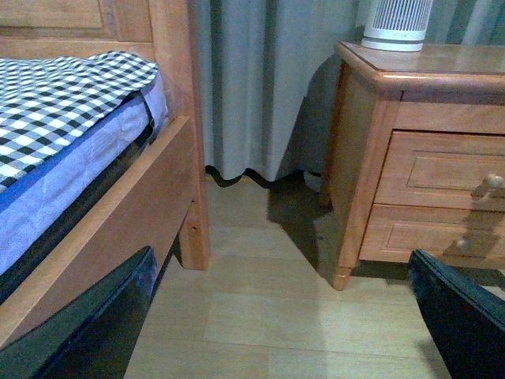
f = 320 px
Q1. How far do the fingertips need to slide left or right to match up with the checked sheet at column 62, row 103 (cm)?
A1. Looks like 19.8 centimeters to the left.

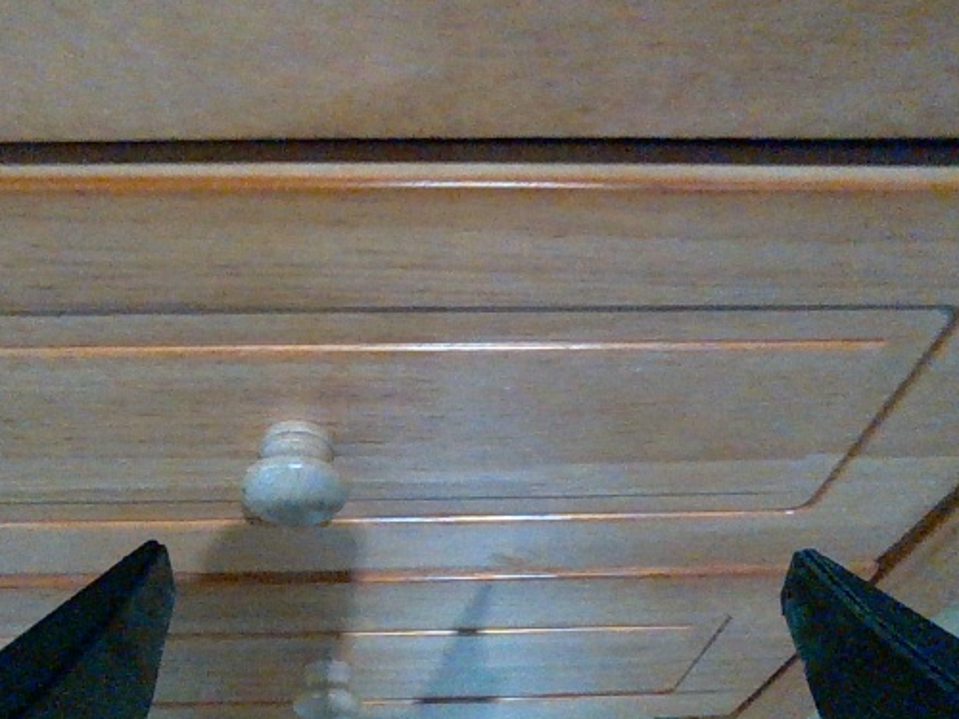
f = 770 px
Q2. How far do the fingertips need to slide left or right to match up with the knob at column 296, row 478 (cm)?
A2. Looks like 3.1 centimeters to the left.

